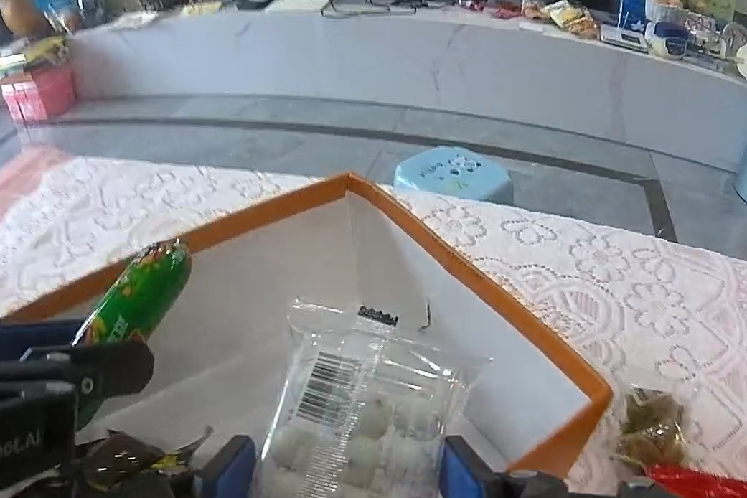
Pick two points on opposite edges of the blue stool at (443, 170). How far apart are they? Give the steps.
True size ≈ 22.7 cm
Edges: (400, 163), (512, 182)
Apparent size = √((512 - 400)² + (182 - 163)²) = 114 px
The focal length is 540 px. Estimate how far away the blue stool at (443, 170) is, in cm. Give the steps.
Depth = focal length · true size / apparent size = 540 · 22.7 / 114 = 107.5 cm
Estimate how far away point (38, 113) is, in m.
1.78
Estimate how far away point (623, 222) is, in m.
1.15
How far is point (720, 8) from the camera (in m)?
1.16
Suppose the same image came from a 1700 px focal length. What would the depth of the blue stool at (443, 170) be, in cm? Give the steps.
Depth = focal length · true size / apparent size = 1700 · 22.7 / 114 = 338.5 cm
